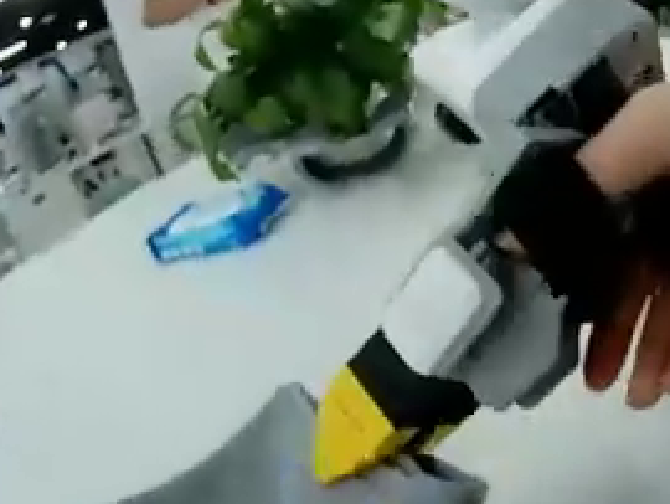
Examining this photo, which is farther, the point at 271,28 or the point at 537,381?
the point at 271,28

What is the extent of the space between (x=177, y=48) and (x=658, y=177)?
12.032 feet

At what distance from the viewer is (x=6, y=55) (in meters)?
4.448

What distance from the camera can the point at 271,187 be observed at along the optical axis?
660 mm

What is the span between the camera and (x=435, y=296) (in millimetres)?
130

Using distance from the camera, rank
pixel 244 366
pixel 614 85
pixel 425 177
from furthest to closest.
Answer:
pixel 425 177
pixel 244 366
pixel 614 85

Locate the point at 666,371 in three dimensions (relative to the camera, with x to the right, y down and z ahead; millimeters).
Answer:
(114, 39, 152)

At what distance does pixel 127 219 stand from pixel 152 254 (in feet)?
0.927

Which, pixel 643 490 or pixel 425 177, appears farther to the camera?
pixel 425 177

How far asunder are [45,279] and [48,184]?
199.7 cm

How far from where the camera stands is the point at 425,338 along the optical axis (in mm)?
130

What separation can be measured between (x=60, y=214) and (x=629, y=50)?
2795 millimetres

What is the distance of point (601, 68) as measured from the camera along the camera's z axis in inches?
4.84

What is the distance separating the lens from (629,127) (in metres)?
0.110

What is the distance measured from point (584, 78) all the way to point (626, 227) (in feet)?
0.138

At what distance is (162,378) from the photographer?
40.2 cm

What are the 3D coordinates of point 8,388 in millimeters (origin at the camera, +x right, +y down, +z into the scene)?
(-359, 131, 476)

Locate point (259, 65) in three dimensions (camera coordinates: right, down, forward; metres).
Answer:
(-0.099, -0.232, 0.627)

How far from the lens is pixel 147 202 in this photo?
0.991m

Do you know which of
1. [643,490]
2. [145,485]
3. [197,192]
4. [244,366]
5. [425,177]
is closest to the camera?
[643,490]

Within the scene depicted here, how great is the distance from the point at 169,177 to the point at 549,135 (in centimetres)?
111.1

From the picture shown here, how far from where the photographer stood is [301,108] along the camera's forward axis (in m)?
0.614
